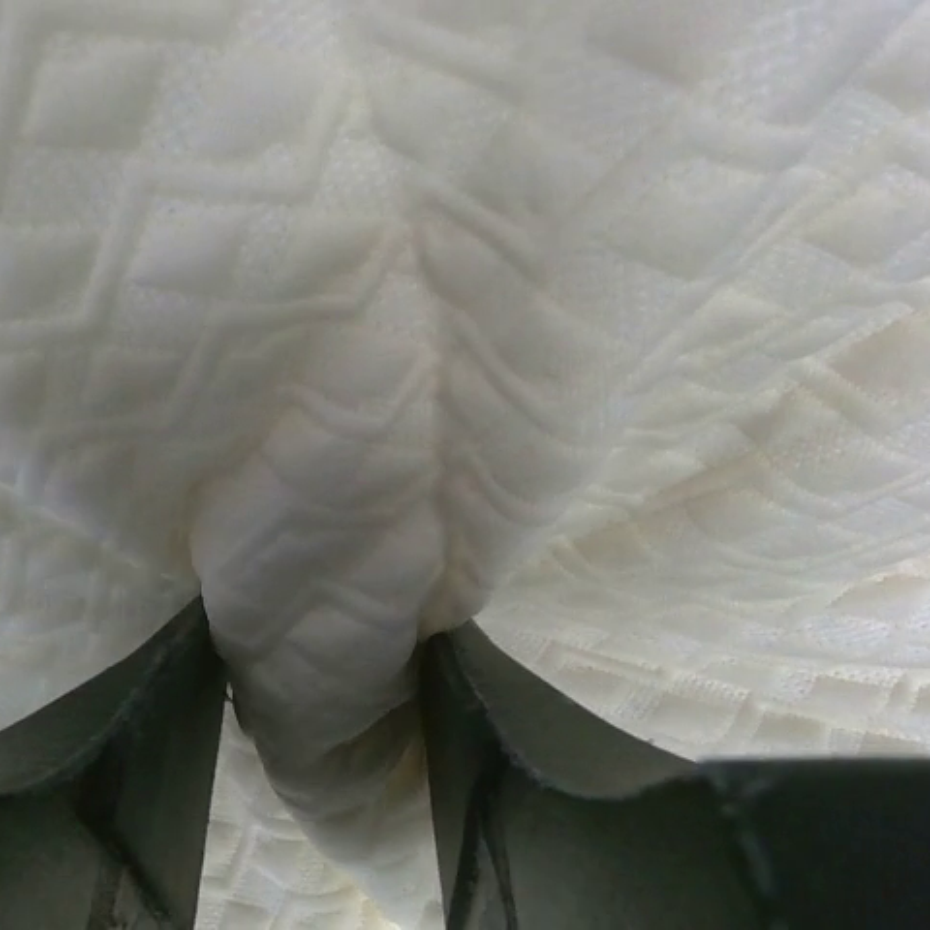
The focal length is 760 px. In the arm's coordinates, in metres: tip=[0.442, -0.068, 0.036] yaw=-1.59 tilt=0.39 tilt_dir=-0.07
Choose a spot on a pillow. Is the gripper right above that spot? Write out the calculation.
Pillow: at (328, 584)
Where the gripper would land: (325, 596)
Gap right in the picture ~ 0.002 m
Gap up in the picture ~ 0.021 m
Picture right, in the arm's axes = (cos(yaw), sin(yaw)) = (cos(-1.59), sin(-1.59)) = (-0.019, -1.000)
Picture up, in the arm's axes = (-sin(yaw), cos(yaw)) = (1.000, -0.019)
Move = gap right * picture right + gap up * picture up = 0.002 * (-0.019, -1.000) + 0.021 * (1.000, -0.019) = (0.021, -0.002) m
Target = tip + move = (0.442, -0.068) + (0.021, -0.002) = (0.463, -0.070) m
Distance to move = sqrt(0.021**2 + (-0.002)**2) = 0.021 m
Lined up (within 0.02 m)? 0.021 >= 0.02, so no
